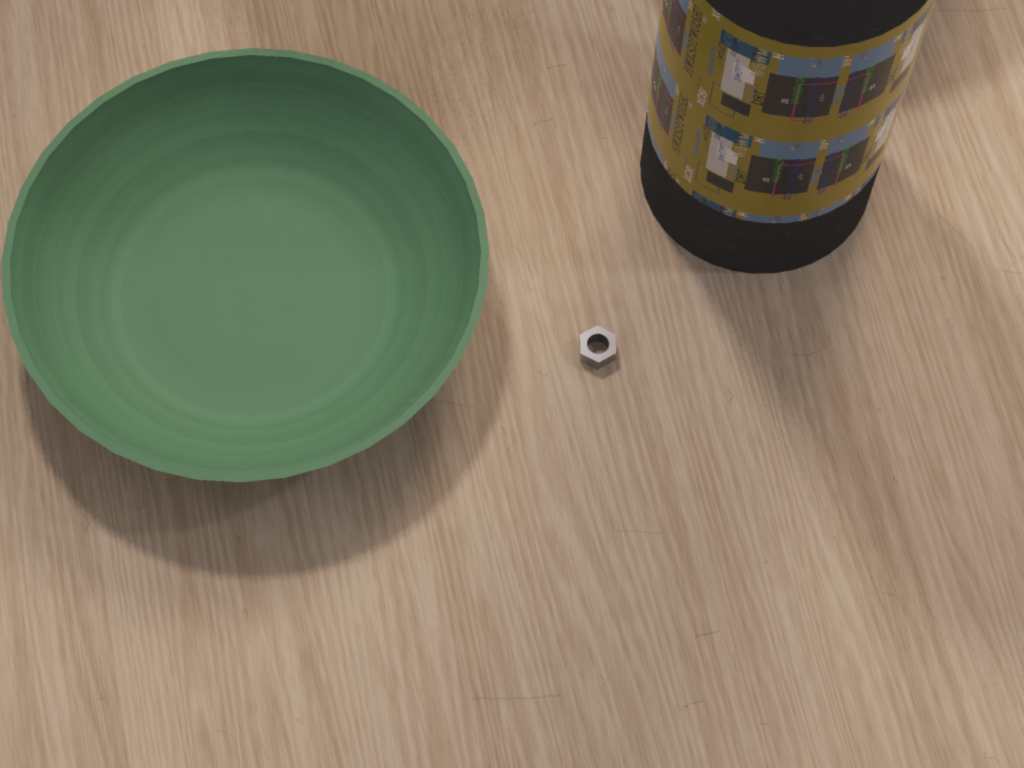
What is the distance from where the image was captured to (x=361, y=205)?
0.83 metres

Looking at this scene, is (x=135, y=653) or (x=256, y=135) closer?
(x=135, y=653)

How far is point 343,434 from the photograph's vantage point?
77.6cm

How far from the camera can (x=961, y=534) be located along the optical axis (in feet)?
2.58

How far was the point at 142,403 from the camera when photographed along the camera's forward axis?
79.0 centimetres

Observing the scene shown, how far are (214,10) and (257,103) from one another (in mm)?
62

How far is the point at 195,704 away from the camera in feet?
2.48

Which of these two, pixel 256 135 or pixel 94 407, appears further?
pixel 256 135

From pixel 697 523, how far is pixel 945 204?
0.16m

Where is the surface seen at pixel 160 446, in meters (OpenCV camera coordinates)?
(-0.122, 0.022, 0.771)

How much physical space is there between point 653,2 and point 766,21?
0.661 ft

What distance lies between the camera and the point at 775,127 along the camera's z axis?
0.73 m

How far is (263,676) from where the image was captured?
76.1 centimetres

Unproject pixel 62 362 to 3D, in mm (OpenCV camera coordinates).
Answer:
(-158, -8, 783)

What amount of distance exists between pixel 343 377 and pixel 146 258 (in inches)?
3.47

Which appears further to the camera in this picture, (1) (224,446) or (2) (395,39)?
(2) (395,39)

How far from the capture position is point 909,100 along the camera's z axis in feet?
2.81
